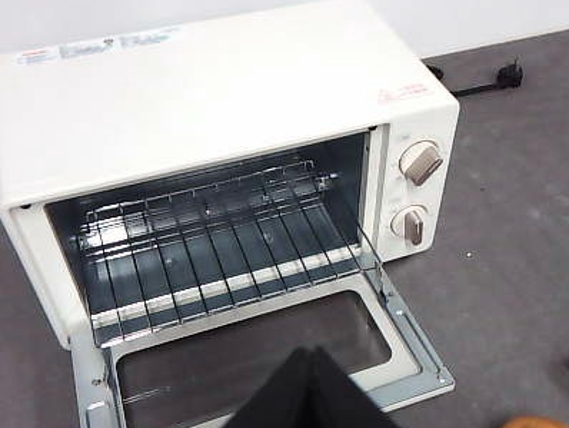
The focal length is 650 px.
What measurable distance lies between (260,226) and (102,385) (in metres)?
0.230

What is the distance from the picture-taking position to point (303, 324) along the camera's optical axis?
0.617 meters

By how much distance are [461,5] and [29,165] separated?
0.671 metres

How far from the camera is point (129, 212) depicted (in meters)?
0.667

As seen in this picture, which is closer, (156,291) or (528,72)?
(156,291)

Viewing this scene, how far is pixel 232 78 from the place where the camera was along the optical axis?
0.556m

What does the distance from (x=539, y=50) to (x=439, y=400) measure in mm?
623

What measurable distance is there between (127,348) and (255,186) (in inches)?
8.99

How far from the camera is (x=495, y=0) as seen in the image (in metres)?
0.932

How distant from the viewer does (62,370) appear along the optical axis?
1.932 ft

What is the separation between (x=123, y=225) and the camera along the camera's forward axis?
659 millimetres

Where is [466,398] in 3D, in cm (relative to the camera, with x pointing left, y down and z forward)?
(-15.9, 16.1, 55.5)

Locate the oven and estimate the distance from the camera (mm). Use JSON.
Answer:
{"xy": [210, 66], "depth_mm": 570}

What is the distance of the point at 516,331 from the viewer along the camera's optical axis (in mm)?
605

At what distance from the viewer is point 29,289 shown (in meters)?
0.657

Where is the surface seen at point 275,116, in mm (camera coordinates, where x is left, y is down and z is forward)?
(7, -76, 513)

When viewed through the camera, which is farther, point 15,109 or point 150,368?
point 150,368

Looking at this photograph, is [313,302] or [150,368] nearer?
[150,368]
